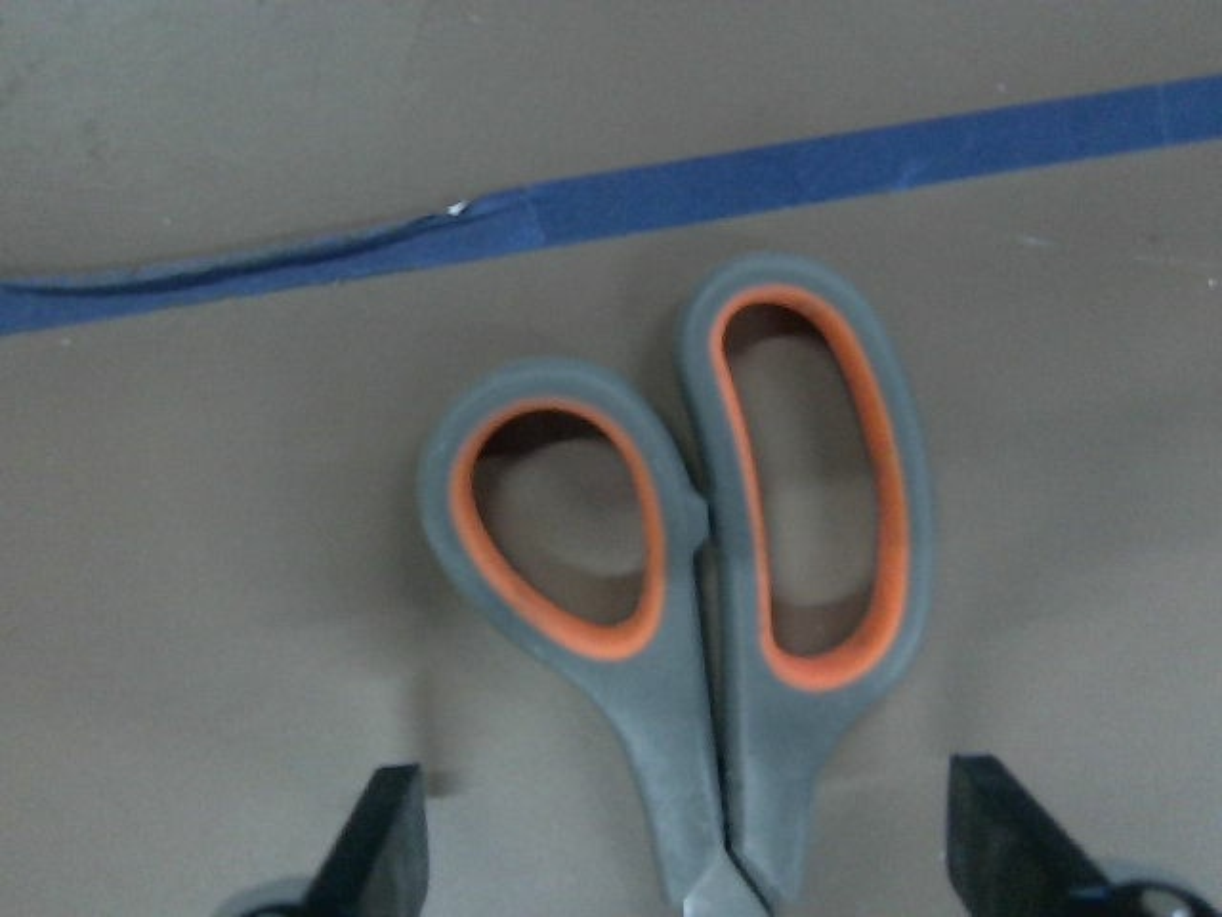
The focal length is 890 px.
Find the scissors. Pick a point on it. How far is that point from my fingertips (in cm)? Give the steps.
Where the fingertips would meet: pixel (680, 781), depth ≈ 16.0 cm
Scissors: pixel (728, 791), depth ≈ 14.6 cm
Forward = object depth - fingertip depth = 14.6 - 16.0 = -1.4 cm
Right of the fingertips ≈ 0.7 cm
Down from the fingertips ≈ -0.4 cm
Distance = √(forward² + right² + down²) = √((-1.4)² + 0.7² + (-0.4)²) = 1.6 cm
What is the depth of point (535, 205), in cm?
13.8
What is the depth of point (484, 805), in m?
0.151
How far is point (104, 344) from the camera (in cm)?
13.7
